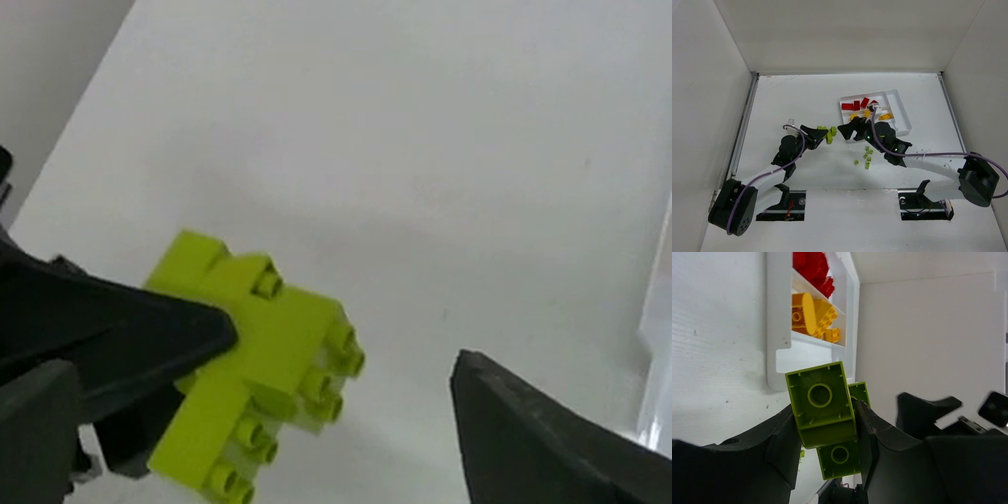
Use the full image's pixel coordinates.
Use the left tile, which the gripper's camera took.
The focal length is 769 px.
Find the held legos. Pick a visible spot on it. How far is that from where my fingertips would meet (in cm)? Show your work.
Where the fingertips would meet: pixel (265, 372), depth ≈ 14.9 cm
Held legos: pixel (252, 361), depth ≈ 22.6 cm
Forward = object depth − fingertip depth = 22.6 − 14.9 = 7.7 cm
Right of the fingertips ≈ -0.6 cm
Down from the fingertips ≈ 0.7 cm
Total distance = √(forward² + right² + down²) = √(7.7² + (-0.6)² + 0.7²) = 7.8 cm
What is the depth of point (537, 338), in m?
0.327
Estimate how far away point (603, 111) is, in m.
0.351
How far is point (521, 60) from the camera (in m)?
0.389
